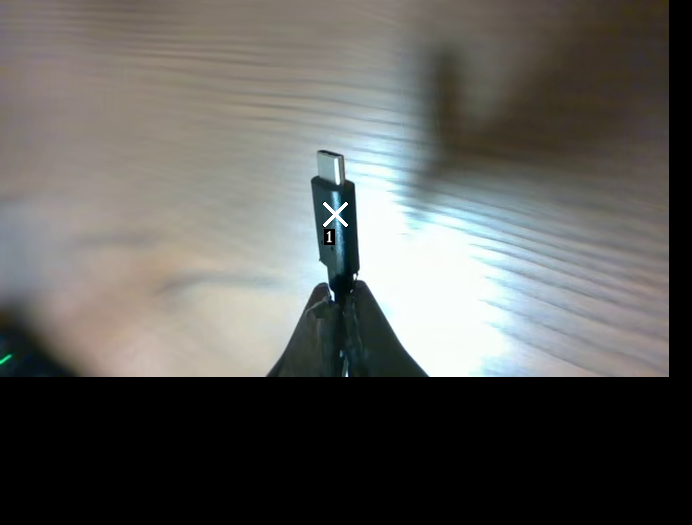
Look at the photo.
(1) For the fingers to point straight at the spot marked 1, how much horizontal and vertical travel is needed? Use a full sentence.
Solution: Aligning the claw with the spot marked 1 in the end effector's frame takes 1 mm right and 29 mm up.
